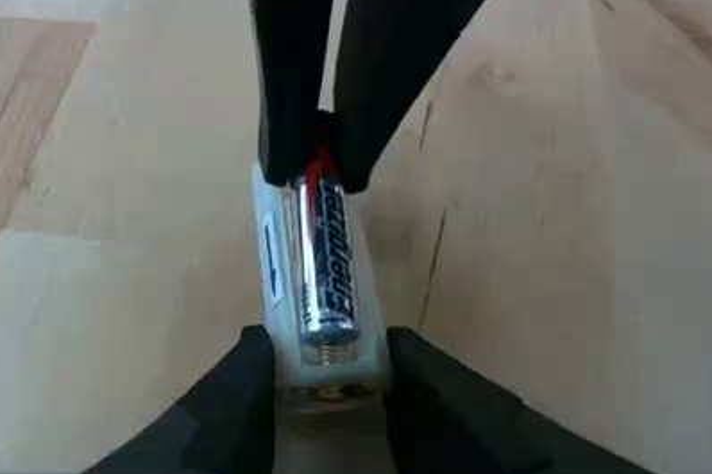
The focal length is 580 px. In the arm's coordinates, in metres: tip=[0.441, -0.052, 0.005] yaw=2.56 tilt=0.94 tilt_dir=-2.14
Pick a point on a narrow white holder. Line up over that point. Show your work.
Narrow white holder: pixel (272, 269)
Spot straight below the gripper: (330, 352)
Error right in the picture ≈ -0.010 m
Error up in the picture ≈ 0.010 m
Picture right, in the arm's axes = (cos(yaw), sin(yaw)) = (cos(2.56), sin(2.56)) = (-0.836, 0.549)
Picture up, in the arm's axes = (-sin(yaw), cos(yaw)) = (-0.549, -0.836)
Move = error right * picture right + error up * picture up = -0.010 * (-0.836, 0.549) + 0.010 * (-0.549, -0.836) = (0.003, -0.014) m
New position = tip + move = (0.441, -0.052) + (0.003, -0.014) = (0.444, -0.066) m
Distance to move = sqrt(0.003^2 + (-0.014)^2) = 0.014 m
Lined up before moving (within 0.02 m)? 0.014 < 0.02, so yes
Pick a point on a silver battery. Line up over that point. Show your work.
Silver battery: pixel (328, 265)
Spot straight below the gripper: (330, 352)
Error right in the picture ≈ -0.001 m
Error up in the picture ≈ 0.007 m
Picture right, in the arm's axes = (cos(yaw), sin(yaw)) = (cos(2.56), sin(2.56)) = (-0.836, 0.549)
Picture up, in the arm's axes = (-sin(yaw), cos(yaw)) = (-0.549, -0.836)
Move = error right * picture right + error up * picture up = -0.001 * (-0.836, 0.549) + 0.007 * (-0.549, -0.836) = (-0.003, -0.006) m
New position = tip + move = (0.441, -0.052) + (-0.003, -0.006) = (0.438, -0.058) m
Distance to move = sqrt((-0.003)^2 + (-0.006)^2) = 0.007 m
Lined up before moving (within 0.02 m)? 0.007 < 0.02, so yes
